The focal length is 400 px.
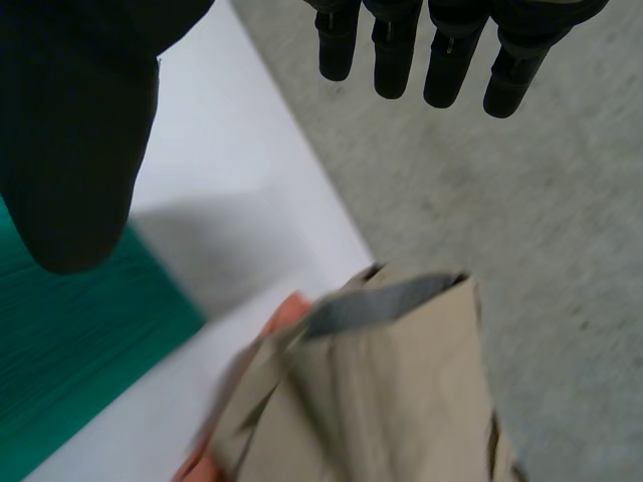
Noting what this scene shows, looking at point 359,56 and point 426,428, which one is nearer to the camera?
point 426,428

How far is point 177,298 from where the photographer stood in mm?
236

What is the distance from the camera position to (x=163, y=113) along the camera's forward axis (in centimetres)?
30.7

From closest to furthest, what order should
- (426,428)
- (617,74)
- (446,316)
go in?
(426,428) < (446,316) < (617,74)

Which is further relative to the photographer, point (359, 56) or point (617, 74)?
point (359, 56)

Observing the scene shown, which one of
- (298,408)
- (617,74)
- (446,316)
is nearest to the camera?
(298,408)

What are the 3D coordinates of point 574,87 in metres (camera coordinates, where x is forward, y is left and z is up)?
(0.454, -0.297, 0.174)

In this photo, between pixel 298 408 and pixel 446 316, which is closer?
pixel 298 408

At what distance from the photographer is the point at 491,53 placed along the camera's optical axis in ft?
1.56

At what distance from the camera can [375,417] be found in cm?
14.8

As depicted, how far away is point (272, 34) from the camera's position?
564mm

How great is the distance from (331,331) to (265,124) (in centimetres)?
34.3

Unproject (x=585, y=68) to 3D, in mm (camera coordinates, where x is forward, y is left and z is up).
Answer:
(447, -304, 193)

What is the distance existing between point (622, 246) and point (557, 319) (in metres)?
0.12

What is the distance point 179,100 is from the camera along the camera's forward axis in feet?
1.09

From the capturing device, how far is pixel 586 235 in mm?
482

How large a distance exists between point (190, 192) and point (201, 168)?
0.04m

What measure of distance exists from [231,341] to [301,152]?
34.1 centimetres

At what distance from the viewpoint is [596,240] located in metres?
0.48

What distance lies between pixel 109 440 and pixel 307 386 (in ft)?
0.29

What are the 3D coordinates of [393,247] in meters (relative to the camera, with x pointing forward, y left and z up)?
(0.571, -0.108, -0.014)

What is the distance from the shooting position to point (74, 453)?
0.517 feet

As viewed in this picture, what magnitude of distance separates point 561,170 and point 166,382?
488 millimetres
